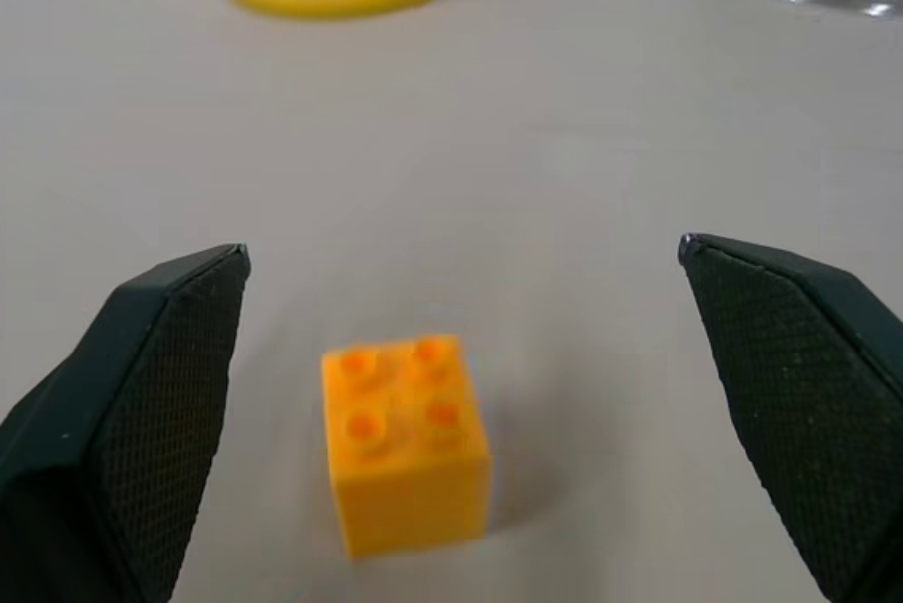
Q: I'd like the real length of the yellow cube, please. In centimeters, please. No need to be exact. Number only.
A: 5
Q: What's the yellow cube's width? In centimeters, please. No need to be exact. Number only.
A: 3
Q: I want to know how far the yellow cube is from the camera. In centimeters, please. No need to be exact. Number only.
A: 13
